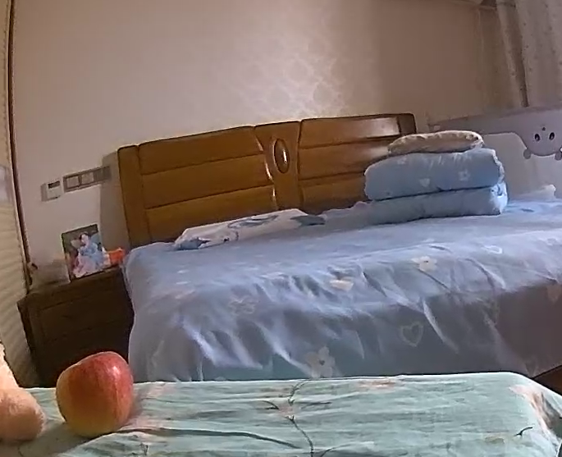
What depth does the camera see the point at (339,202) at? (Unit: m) 2.796 m.
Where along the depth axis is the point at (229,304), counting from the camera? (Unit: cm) 71.1 cm.
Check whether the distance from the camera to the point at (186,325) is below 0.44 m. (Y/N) N.
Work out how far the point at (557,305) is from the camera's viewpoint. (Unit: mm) 778 mm.
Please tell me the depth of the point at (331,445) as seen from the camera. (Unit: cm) 36.3 cm.
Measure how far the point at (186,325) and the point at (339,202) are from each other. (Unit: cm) 217.7 cm.
